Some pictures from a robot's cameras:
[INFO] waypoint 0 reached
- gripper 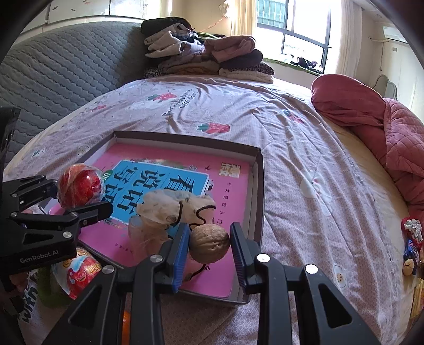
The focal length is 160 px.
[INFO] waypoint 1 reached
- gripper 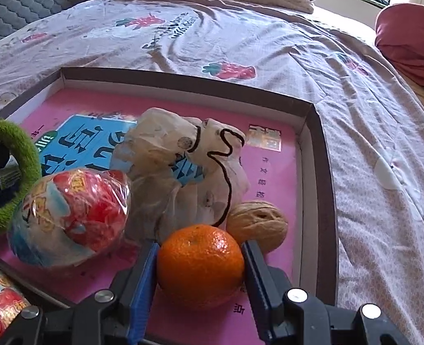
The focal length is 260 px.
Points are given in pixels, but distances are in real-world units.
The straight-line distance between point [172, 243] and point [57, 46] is 47.8 centimeters.
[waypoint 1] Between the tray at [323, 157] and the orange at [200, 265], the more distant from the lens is the tray.
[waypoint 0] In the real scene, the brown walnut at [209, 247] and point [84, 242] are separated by 16.4 centimeters, point to point.
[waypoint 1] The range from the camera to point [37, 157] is 14.4 centimeters.
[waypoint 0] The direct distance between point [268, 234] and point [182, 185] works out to 13.1 centimeters.
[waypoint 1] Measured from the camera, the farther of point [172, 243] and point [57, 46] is point [57, 46].
